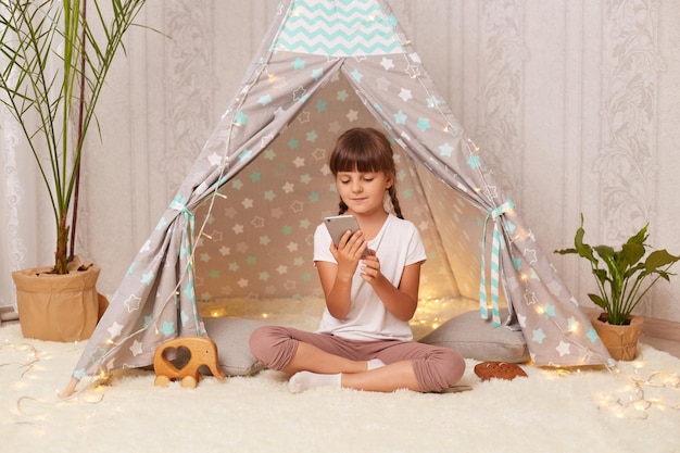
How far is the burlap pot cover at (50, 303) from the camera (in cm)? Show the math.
Opposite edges: (16, 303), (99, 303)
Actual size ≈ 29.5 cm
Size in pixels = 99 - 16 = 83 px
Focal length ≈ 740 px
Distance = focal length * actual size / size in pixels = 740 * 29.5 / 83 = 263.0 cm
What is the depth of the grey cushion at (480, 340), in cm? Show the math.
Opposite edges: (438, 326), (529, 359)
Actual size ≈ 30.5 cm
Size in pixels = sqrt((529 - 438)^2 + (359 - 326)^2) = 97 px
Distance = focal length * actual size / size in pixels = 740 * 30.5 / 97 = 232.7 cm
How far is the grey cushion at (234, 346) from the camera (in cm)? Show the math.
Opposite edges: (203, 324), (266, 324)
Actual size ≈ 19.0 cm
Size in pixels = 266 - 203 = 63 px
Distance = focal length * actual size / size in pixels = 740 * 19.0 / 63 = 223.2 cm
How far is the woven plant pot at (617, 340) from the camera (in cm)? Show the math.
Opposite edges: (591, 321), (643, 321)
Actual size ≈ 16.7 cm
Size in pixels = 643 - 591 = 52 px
Distance = focal length * actual size / size in pixels = 740 * 16.7 / 52 = 237.7 cm
